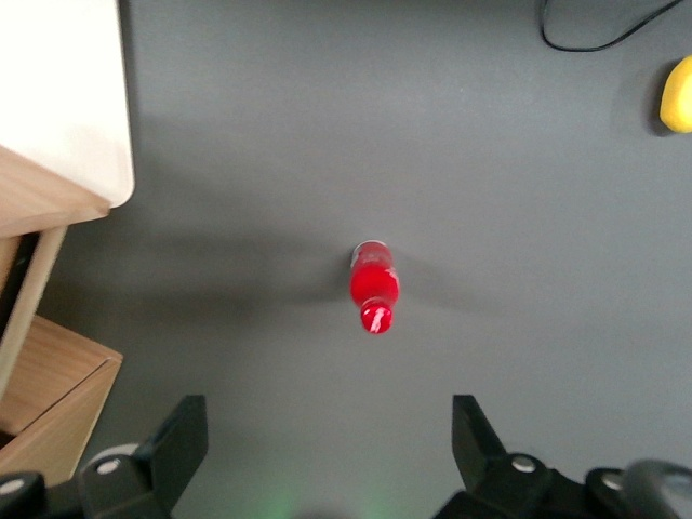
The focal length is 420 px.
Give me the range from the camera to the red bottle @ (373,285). The red bottle @ (373,285) is at a depth of 40.7 cm.
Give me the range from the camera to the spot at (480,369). The spot at (480,369) is at a depth of 58.7 cm.
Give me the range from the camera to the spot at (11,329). The spot at (11,329) is at a depth of 33.3 cm.
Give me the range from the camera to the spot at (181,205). The spot at (181,205) is at a depth of 52.8 cm.
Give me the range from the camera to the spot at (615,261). The spot at (615,261) is at a depth of 54.1 cm.
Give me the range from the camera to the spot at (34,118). The spot at (34,118) is at a depth of 49.9 cm.
